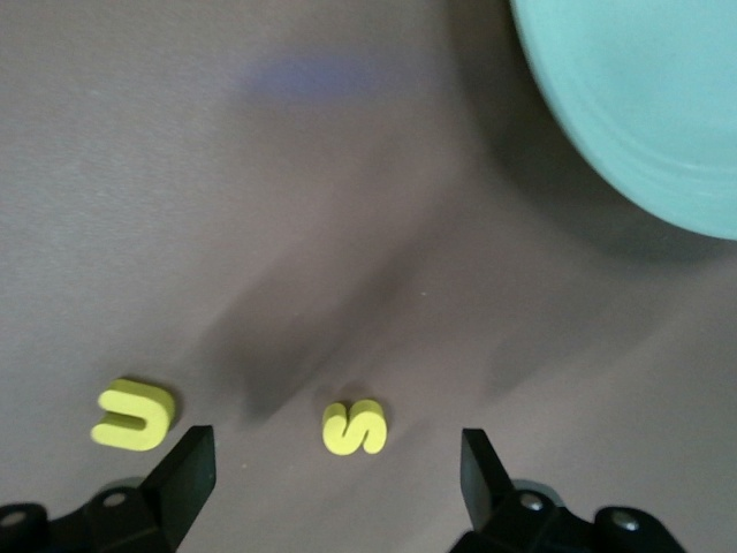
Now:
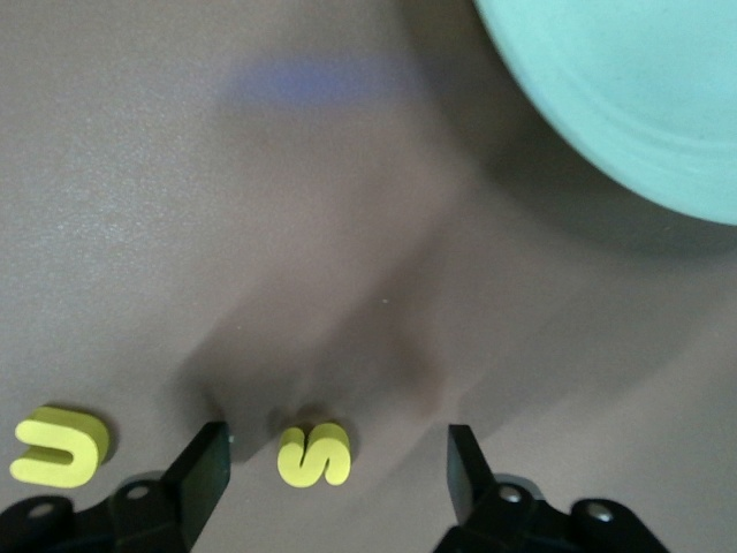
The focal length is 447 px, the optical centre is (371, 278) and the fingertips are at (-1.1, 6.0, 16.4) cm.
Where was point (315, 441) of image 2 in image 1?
[356, 415]
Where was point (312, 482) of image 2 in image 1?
[352, 450]
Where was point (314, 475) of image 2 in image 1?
[354, 444]
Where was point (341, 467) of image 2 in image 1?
[378, 438]
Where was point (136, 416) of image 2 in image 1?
[196, 389]
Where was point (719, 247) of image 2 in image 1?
[709, 255]
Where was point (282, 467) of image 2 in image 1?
[327, 437]
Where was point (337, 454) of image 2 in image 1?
[375, 426]
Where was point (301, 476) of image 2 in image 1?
[342, 445]
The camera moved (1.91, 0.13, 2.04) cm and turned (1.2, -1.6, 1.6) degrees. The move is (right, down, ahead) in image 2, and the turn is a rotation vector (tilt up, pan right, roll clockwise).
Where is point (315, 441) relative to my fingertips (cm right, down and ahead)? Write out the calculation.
Match in image 1: (356, 415)
Lens distortion: small
Without the rotation = (356, 415) rotated by (-1.2, 1.6, -1.6) degrees = (372, 425)
Disparity in x = 372 - 315 = 57 px
Pixels from centre = 372 - 371 = 1 px
Depth = (focal length * move right - pixels from centre * move ahead) / disparity = (447 * 1.91 - 1 * 2.04) / 57 = (853.77 - 2.04) / 57 = 851.73 / 57 = 14.9 cm
Right of the camera = (x - centre x) * depth / focal length = (315 - 371) * 14.9 / 447 = -1.9 cm
Down from the camera = (y - centre y) * depth / focal length = (441 - 278) * 14.9 / 447 = 5.4 cm
Offset = (right, down, depth) - fingertips = (-1.9, 5.4, 14.9) - (-1.1, 6.0, 16.4) = (-0.8, -0.6, -1.5) cm
Is that point where the fingertips would close? yes
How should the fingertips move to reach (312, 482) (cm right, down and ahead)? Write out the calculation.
Match in image 1: (352, 450)
Lens distortion: small
Without the rotation = (352, 450) rotated by (-1.2, 1.6, -1.6) degrees = (369, 461)
Disparity in x = 369 - 312 = 57 px
Pixels from centre = 369 - 371 = -2 px
Depth = (focal length * move right - pixels from centre * move ahead) / disparity = (447 * 1.91 - (-2) * 2.04) / 57 = (853.77 - (-4.08)) / 57 = 857.85 / 57 = 15.1 cm
Right of the camera = (x - centre x) * depth / focal length = (312 - 371) * 15.1 / 447 = -2.0 cm
Down from the camera = (y - centre y) * depth / focal length = (482 - 278) * 15.1 / 447 = 6.9 cm
Offset = (right, down, depth) - fingertips = (-2.0, 6.9, 15.1) - (-1.1, 6.0, 16.4) = (-0.9, 0.9, -1.3) cm
Is that point where the fingertips would close? yes
